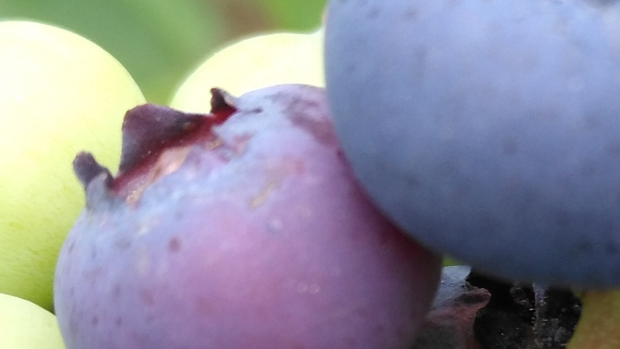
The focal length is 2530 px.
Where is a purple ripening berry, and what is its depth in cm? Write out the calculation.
Position in the image: (237, 270)
Edge pixels: (58, 276), (439, 266)
Apparent size = √((439 - 58)² + (276 - 266)²) = 381 px
Actual size ≈ 1.3 cm
Distance = focal length × actual size / apparent size = 2530 × 1.3 / 381 = 8.6 cm
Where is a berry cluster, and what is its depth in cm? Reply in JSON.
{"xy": [330, 294], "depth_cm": 8.3}
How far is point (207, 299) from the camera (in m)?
0.08
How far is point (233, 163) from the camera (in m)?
0.08
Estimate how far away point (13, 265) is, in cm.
9.5
